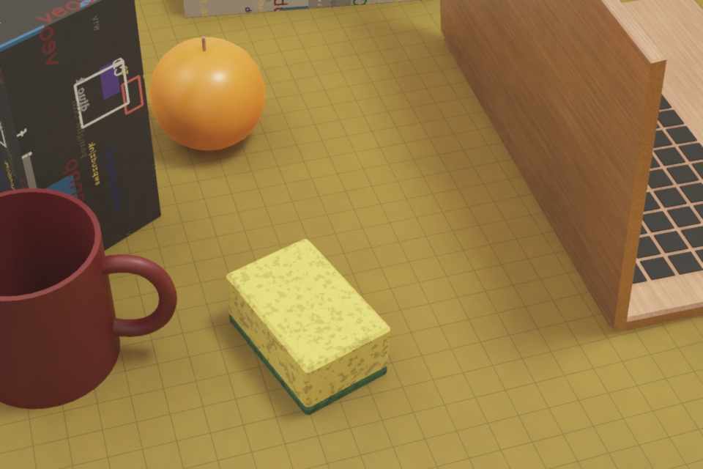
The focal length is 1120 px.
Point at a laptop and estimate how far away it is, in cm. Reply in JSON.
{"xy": [600, 135], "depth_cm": 60.5}
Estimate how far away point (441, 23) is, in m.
0.87
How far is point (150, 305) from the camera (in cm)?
67.3
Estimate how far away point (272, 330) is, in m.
0.61
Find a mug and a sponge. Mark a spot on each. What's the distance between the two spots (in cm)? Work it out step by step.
Mug: at (70, 314), depth ≈ 57.8 cm
Sponge: at (307, 325), depth ≈ 61.2 cm
Gap across the image ≈ 12.1 cm
Depth gap = 61.2 − 57.8 = 3.4 cm
Distance = √(gap across the image² + depth gap²) = √(12.1² + 3.4²) = 12.6 cm
